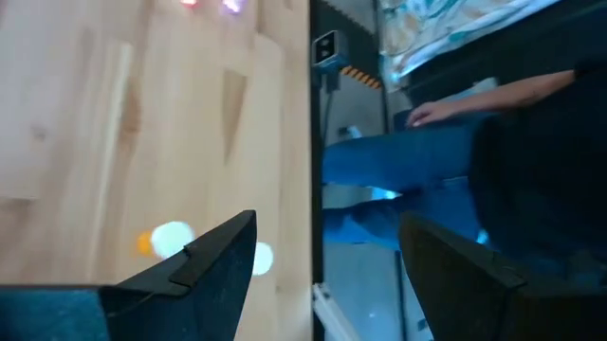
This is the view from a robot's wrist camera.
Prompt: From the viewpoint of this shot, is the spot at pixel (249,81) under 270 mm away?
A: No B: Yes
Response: A

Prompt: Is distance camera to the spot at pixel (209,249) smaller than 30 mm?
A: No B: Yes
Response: A

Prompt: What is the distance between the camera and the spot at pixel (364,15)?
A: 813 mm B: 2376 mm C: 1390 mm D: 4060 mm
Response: B

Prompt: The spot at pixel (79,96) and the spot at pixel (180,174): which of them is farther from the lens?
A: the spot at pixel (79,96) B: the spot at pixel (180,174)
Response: B

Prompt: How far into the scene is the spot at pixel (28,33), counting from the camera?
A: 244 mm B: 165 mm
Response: A

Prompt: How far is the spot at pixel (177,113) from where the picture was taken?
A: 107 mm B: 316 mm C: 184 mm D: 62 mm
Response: B

